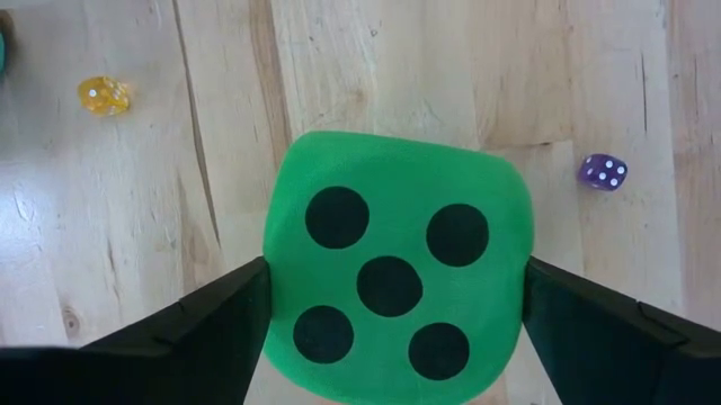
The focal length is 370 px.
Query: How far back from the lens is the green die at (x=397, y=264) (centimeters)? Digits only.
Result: 9.6
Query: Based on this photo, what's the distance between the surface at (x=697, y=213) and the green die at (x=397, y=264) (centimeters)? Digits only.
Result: 16.9
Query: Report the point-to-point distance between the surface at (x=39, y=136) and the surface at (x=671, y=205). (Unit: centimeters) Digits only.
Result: 30.6
